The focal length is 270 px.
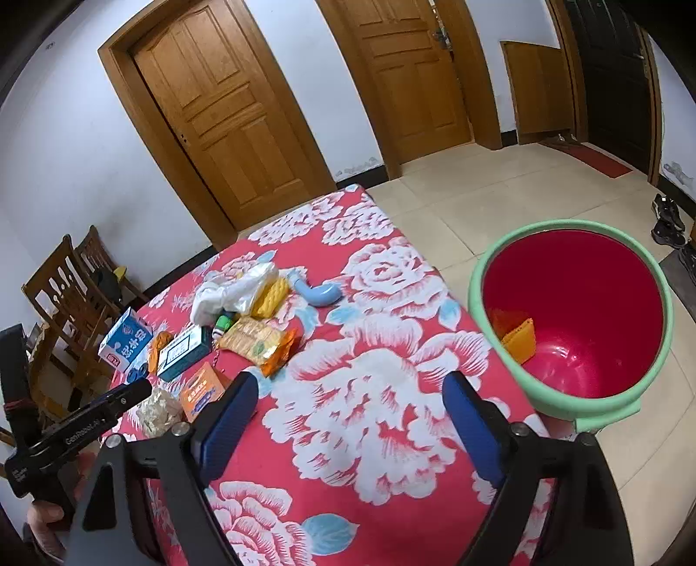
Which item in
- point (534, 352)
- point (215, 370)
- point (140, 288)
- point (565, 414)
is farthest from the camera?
point (140, 288)

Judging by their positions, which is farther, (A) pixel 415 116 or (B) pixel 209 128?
(A) pixel 415 116

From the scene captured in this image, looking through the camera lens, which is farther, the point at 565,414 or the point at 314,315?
the point at 314,315

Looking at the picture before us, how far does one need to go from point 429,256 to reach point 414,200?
0.511m

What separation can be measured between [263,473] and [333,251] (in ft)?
0.832

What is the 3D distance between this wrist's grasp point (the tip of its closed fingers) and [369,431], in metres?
0.064

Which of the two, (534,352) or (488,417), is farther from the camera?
(534,352)

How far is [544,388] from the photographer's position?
0.158 m

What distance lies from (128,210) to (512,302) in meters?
2.231

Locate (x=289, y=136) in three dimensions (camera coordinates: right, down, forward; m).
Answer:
(-0.401, -1.109, 1.506)

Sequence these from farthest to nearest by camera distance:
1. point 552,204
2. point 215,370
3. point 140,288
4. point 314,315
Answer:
point 140,288 → point 552,204 → point 314,315 → point 215,370

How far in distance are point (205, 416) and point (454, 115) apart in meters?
2.320

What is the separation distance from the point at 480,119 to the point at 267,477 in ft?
7.568

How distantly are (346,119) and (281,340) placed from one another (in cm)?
159.7

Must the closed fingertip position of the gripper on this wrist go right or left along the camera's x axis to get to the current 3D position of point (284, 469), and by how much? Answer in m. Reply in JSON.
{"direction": "left", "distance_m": 0.049}

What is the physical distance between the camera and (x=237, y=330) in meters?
0.263

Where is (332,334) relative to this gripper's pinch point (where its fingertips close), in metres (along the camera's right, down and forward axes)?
(-0.016, -0.008, 0.107)

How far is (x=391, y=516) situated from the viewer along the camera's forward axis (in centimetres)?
12.2

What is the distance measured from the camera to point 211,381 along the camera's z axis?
190 mm

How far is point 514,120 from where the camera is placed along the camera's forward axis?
1390mm

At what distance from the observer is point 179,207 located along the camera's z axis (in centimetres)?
149.1

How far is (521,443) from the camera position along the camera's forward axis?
61 mm

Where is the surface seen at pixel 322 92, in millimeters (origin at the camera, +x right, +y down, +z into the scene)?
(-154, -1224, 1199)

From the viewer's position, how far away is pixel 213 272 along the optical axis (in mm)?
424

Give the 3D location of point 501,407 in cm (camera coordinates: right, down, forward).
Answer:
(9.7, 6.7, 14.0)

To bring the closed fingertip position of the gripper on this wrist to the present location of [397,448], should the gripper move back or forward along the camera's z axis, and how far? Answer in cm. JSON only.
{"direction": "forward", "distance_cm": 2.2}

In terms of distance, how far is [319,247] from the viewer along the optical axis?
34.3 cm
